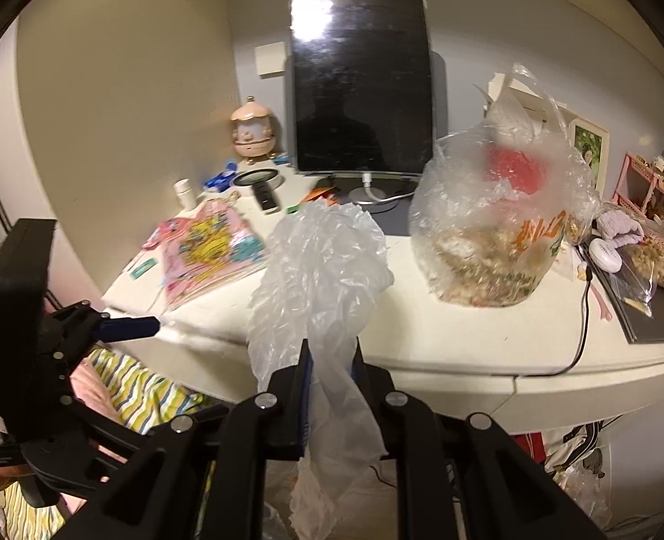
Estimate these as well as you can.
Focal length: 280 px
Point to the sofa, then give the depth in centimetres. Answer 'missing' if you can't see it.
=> missing
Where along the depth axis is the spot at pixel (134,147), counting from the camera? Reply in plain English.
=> It's 35.1 centimeters away.
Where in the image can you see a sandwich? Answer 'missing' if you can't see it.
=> missing
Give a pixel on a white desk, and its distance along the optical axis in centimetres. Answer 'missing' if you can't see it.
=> (443,340), 24.9 centimeters
